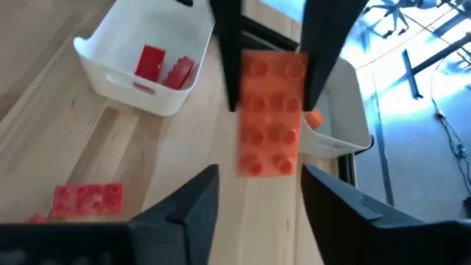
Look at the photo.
After a quarter turn clockwise, is the orange block near (274, 69) above or below the red block near (81, 199)?
=> Below.
Seen from the wrist camera, if the red block near (81, 199) were carried over to a box held by the gripper, which way would the red block near (81, 199) move, left or right?
=> Right.
